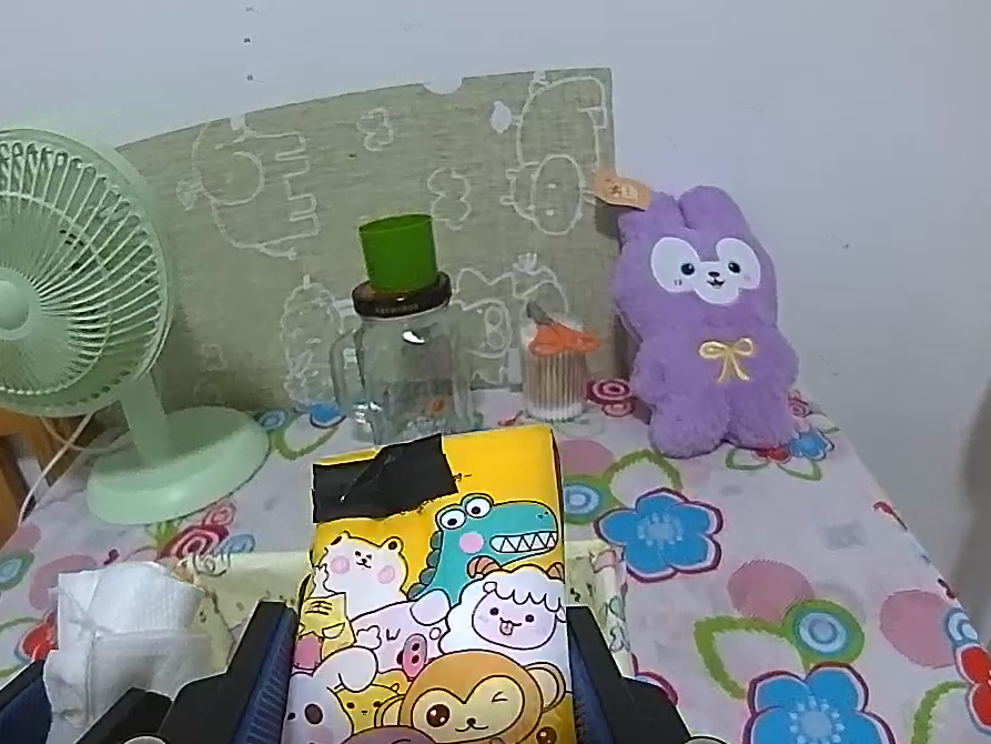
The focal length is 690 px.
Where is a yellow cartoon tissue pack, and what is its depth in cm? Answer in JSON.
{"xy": [431, 660], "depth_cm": 10.5}
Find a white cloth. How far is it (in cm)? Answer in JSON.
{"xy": [129, 630], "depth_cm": 12.2}
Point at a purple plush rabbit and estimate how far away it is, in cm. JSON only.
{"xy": [715, 369], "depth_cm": 46.1}
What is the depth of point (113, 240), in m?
0.382
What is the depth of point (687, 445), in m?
0.478
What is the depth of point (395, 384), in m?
0.486
